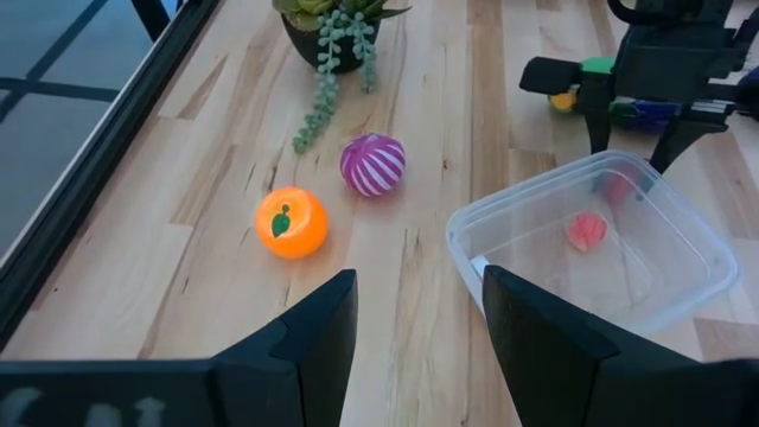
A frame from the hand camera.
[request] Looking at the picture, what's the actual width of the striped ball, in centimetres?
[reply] 5.3
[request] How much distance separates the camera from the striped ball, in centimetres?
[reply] 30.4
